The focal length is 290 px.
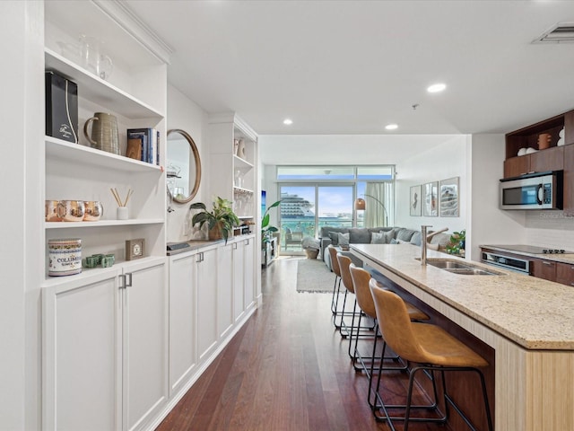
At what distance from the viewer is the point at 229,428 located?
1.76m

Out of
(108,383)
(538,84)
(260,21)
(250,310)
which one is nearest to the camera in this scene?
(108,383)

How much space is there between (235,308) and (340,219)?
6020 millimetres

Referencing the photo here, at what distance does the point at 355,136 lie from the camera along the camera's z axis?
532cm

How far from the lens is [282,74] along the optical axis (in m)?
2.37

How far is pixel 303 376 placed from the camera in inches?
91.3

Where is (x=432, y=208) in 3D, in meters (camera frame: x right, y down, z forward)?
(3.02, -0.14, 6.07)

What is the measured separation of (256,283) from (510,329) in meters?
3.40

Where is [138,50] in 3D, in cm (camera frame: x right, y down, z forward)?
(-92, -102, 182)

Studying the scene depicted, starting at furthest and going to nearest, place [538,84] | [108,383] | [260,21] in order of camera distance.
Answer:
[538,84]
[260,21]
[108,383]

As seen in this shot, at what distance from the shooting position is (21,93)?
109 centimetres

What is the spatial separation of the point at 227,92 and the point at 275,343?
2.46 meters

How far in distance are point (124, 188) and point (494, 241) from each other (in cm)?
469

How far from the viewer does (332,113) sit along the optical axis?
10.9 ft

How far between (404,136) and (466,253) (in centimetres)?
234

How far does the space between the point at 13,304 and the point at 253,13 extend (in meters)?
1.76

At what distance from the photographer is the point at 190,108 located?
9.54ft

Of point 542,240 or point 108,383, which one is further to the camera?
point 542,240

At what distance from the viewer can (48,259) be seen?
131 centimetres

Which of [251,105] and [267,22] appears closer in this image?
[267,22]

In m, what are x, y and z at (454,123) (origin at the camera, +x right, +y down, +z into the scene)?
(2.10, -1.15, 3.67)

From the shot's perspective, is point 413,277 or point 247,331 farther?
point 247,331

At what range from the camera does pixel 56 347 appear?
46.3 inches
